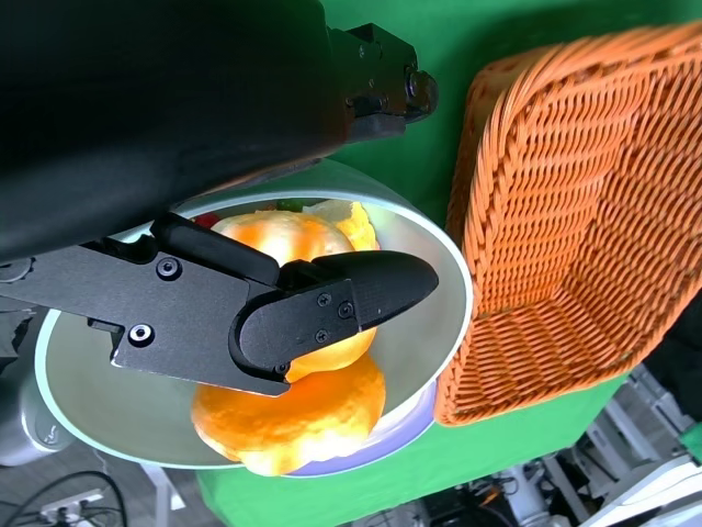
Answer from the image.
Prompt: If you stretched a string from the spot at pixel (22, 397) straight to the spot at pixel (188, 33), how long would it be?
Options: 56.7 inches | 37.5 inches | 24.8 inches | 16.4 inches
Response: 16.4 inches

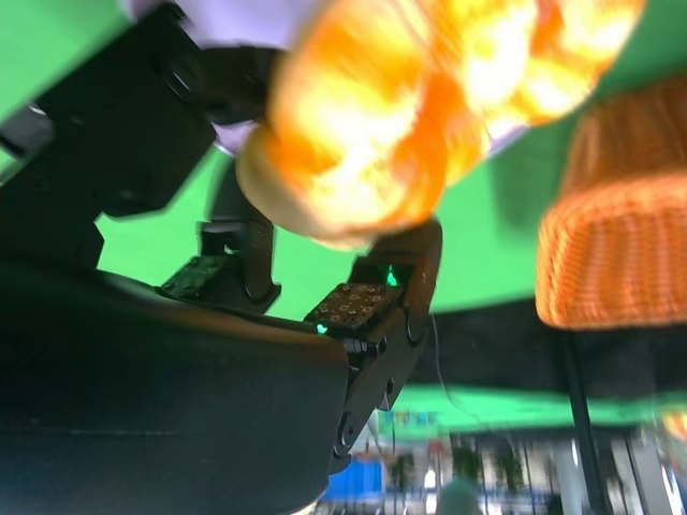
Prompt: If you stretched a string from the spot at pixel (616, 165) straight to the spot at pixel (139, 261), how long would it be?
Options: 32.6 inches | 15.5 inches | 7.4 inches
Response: 15.5 inches

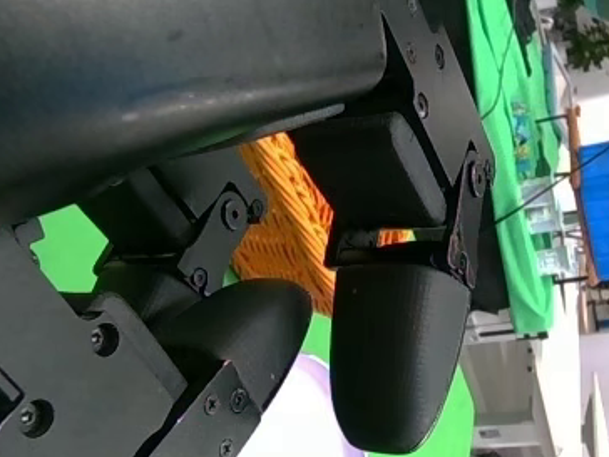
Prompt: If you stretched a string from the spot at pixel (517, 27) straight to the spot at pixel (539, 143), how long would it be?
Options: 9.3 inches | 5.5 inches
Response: 9.3 inches

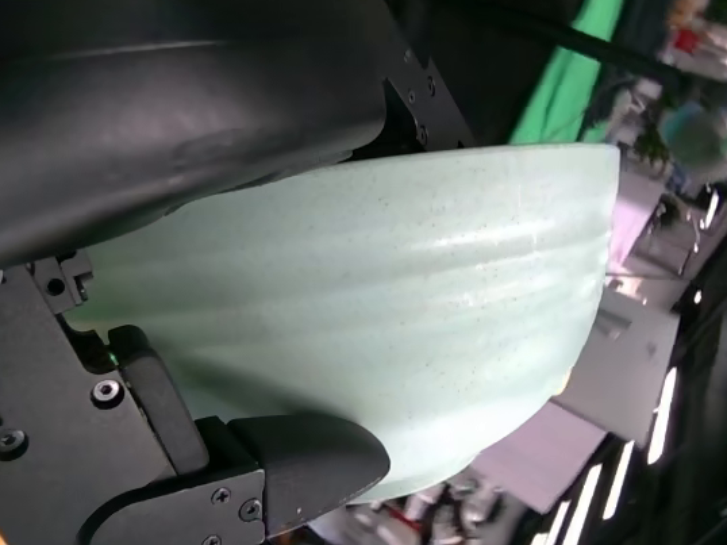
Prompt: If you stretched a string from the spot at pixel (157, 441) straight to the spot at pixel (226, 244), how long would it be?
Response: 1.1 inches

